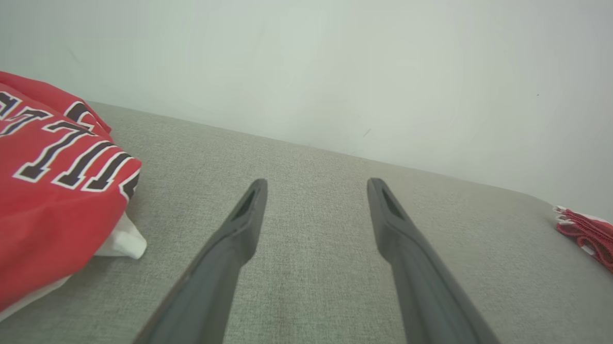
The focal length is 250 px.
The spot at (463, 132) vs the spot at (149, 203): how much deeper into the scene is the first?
The spot at (463, 132) is farther by 15.6 inches.

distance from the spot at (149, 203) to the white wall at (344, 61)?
17.2 inches or so.

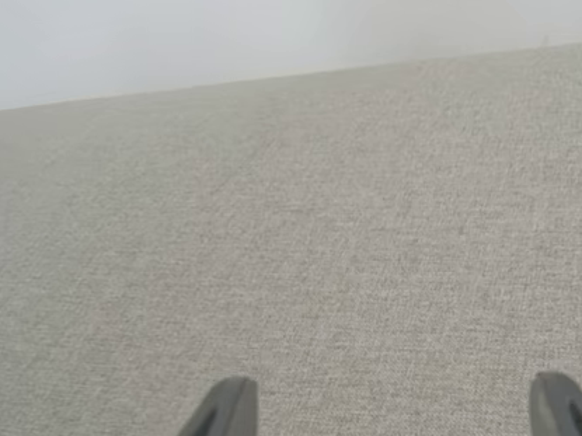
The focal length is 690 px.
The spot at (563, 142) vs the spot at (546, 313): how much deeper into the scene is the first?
The spot at (563, 142) is farther by 3.0 inches.

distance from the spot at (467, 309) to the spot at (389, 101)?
6.8 inches or so.

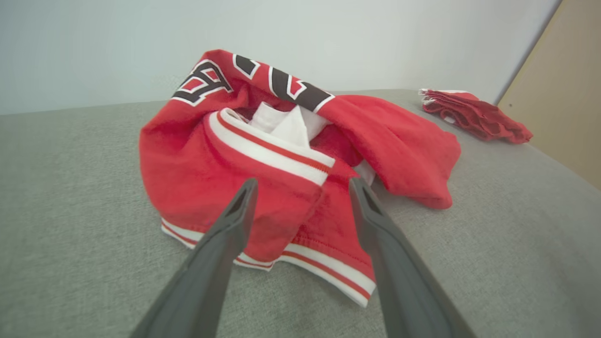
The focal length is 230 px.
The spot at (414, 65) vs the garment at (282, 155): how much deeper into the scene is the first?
The spot at (414, 65) is farther by 23.6 inches.

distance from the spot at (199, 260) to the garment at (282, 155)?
2.8 inches or so.

